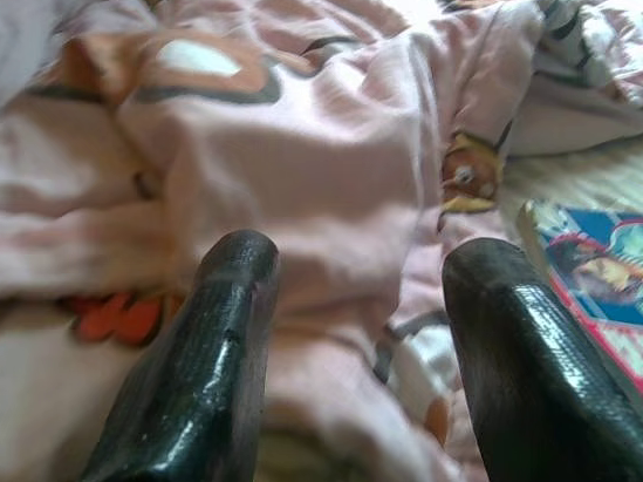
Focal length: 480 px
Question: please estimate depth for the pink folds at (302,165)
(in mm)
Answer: 216 mm

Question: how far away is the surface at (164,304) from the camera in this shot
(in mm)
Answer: 213 mm

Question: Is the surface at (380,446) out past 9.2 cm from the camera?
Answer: yes

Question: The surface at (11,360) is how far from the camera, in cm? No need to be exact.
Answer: 19 cm

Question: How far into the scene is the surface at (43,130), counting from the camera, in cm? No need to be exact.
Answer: 26 cm

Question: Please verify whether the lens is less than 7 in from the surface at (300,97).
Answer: no

